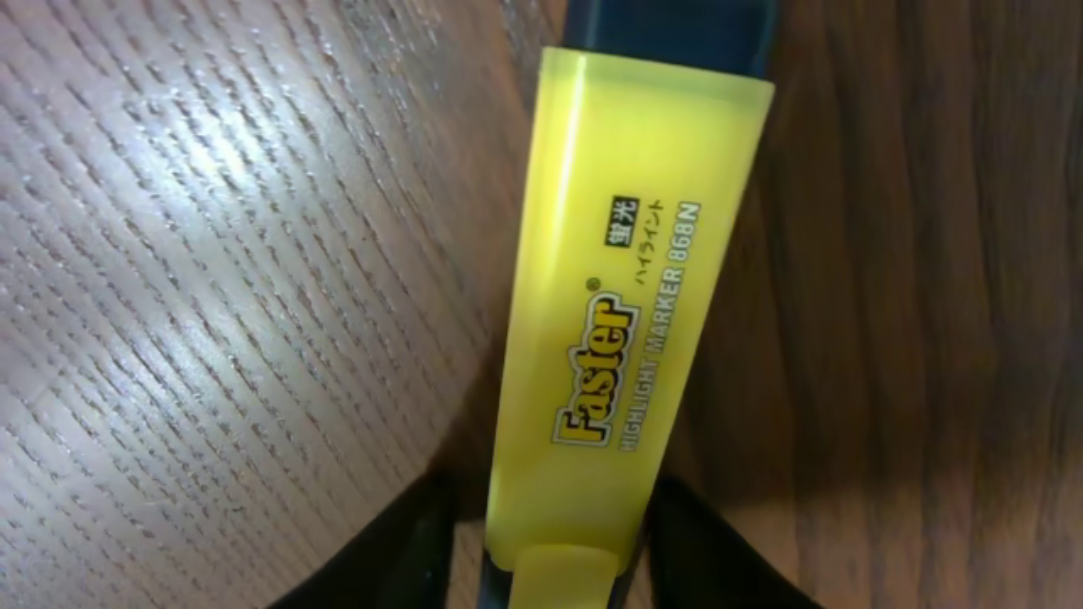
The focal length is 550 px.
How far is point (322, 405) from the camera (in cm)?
8.9
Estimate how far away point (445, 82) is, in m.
0.069
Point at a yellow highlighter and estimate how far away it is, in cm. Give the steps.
Pixel: (626, 290)
Edges: (514, 290), (705, 314)
Size in the image = √((705 − 514)² + (314 − 290)²) = 193 px
True size ≈ 2.4 cm
Distance from the camera = focal length × true size ÷ size in the image = 550 × 2.4 ÷ 193 = 6.8 cm
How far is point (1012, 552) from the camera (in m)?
0.109
